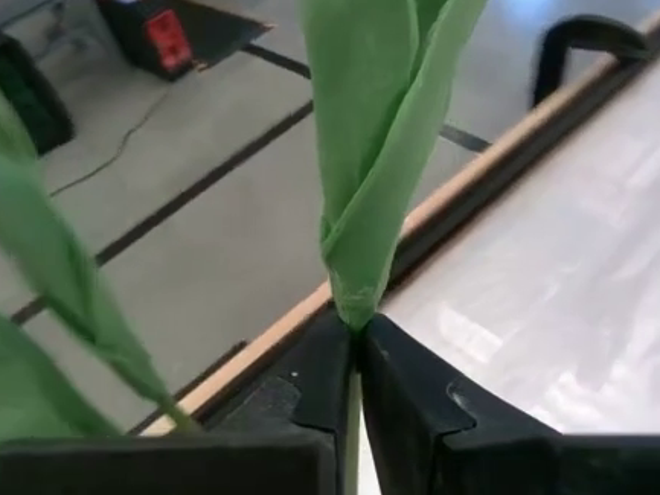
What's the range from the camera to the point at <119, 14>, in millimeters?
2344 millimeters
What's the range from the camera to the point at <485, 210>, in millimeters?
409 millimeters
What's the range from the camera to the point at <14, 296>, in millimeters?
1738 millimeters
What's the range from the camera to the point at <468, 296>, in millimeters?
361 millimeters
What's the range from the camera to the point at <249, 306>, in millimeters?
1473 millimeters
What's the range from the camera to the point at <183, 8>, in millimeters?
3045 millimeters
